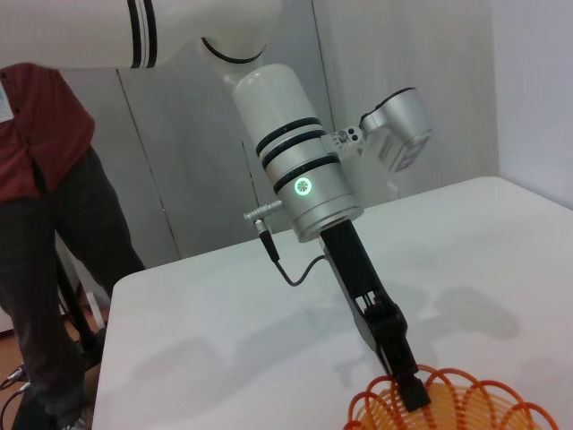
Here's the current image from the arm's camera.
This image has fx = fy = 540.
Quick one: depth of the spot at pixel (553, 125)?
71.2 centimetres from the camera.
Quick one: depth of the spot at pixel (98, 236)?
133.5 centimetres from the camera.
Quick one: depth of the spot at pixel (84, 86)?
177.8 centimetres from the camera.
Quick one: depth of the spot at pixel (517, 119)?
78.2 centimetres from the camera.
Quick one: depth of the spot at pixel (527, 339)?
50.5 centimetres from the camera.
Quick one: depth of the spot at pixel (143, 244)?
205.4 centimetres from the camera.
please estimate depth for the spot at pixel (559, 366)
Looks like 46.7 centimetres.
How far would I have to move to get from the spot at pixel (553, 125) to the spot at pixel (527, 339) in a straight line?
Estimated: 33.3 centimetres.
